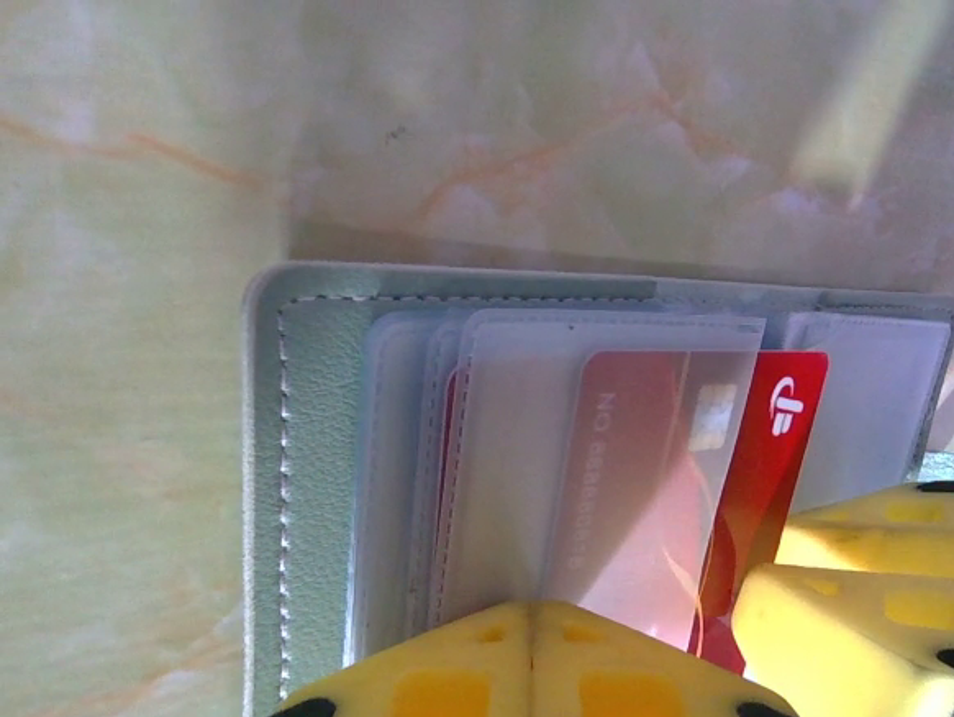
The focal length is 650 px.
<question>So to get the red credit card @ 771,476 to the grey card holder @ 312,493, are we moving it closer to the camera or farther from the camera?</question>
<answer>Closer.</answer>
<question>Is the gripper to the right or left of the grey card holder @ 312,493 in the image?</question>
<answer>Right.</answer>
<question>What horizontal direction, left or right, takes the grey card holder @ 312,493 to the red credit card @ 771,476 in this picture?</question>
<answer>Right.</answer>
